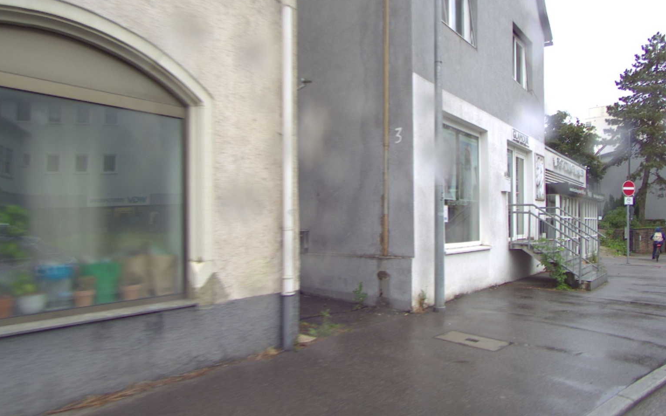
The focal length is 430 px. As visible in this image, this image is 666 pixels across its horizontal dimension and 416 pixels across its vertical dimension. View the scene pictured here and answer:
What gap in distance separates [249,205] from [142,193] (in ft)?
3.29

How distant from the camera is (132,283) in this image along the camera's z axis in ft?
12.5

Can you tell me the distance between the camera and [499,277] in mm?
9329

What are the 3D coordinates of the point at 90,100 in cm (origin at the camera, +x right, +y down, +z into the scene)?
(-194, -83, 361)

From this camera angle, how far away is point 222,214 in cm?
427

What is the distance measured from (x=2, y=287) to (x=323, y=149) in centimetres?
524

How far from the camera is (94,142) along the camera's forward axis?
4011 mm

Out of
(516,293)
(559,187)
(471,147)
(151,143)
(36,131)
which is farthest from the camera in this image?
(559,187)

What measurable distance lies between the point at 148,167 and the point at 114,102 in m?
0.99

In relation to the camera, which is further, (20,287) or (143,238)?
(143,238)

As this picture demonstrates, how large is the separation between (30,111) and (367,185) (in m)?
4.78

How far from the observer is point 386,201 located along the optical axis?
6942 millimetres

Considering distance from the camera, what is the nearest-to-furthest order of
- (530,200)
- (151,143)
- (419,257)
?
(151,143)
(419,257)
(530,200)

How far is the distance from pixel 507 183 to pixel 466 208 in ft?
5.35

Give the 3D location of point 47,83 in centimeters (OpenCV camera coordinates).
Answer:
(-217, -91, 344)

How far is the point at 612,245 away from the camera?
26893 millimetres

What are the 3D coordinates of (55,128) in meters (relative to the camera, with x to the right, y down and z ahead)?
(-2.31, -0.63, 3.75)

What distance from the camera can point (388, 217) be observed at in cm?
692

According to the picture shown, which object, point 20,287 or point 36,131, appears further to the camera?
point 36,131

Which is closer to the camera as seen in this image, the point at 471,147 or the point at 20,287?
the point at 20,287

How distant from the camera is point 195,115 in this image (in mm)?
4182

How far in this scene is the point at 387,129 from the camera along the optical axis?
695cm

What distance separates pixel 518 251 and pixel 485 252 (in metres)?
2.14
